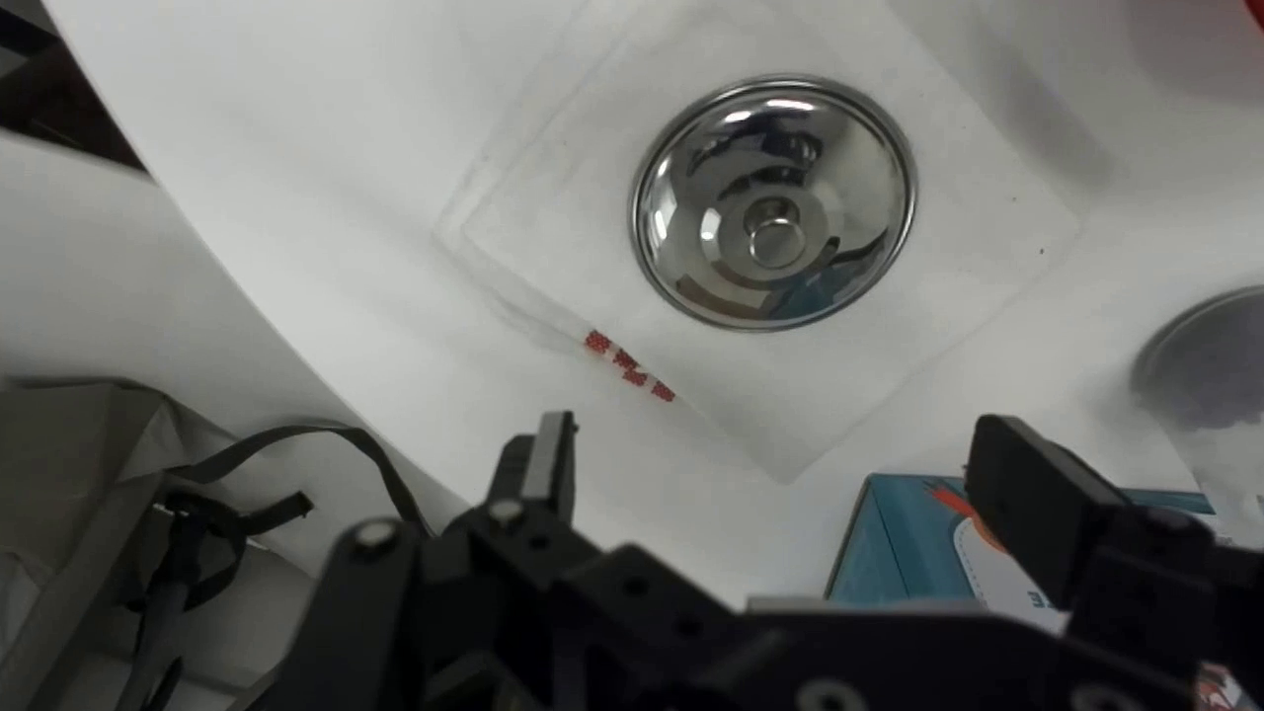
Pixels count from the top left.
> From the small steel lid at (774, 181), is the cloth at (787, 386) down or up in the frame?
Down.
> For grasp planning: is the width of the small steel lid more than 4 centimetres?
Yes.
